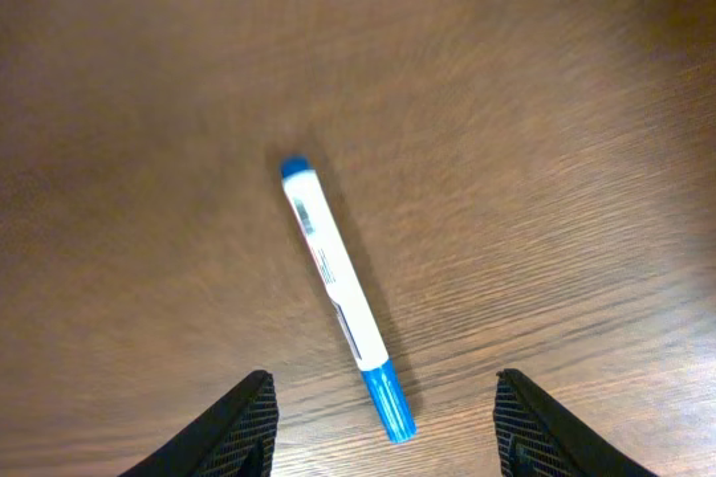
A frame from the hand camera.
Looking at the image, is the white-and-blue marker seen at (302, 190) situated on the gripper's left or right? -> left
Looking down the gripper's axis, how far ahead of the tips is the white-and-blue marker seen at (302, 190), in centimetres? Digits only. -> 10.8
